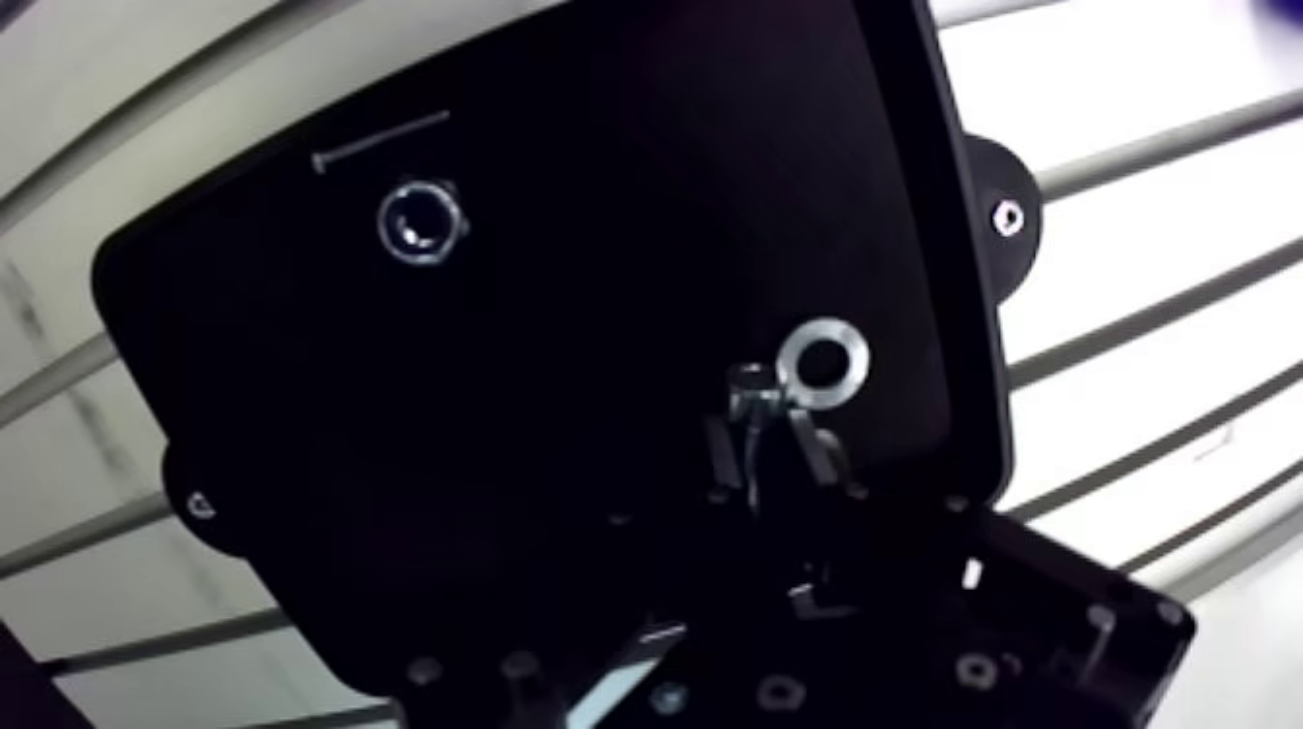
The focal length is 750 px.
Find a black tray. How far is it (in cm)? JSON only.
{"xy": [580, 253], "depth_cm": 15.8}
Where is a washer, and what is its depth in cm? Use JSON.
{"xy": [823, 363], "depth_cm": 17.2}
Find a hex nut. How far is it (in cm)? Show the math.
Position in the image: (421, 221)
Endpoints: (390, 253), (455, 188)
Apparent size = sqrt((455 - 390)^2 + (253 - 188)^2) = 92 px
Actual size: about 2.0 cm
Distance from the camera = focal length * actual size / apparent size = 750 * 2.0 / 92 = 16.3 cm
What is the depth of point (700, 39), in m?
0.14
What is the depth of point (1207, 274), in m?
0.17
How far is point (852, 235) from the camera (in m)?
0.16
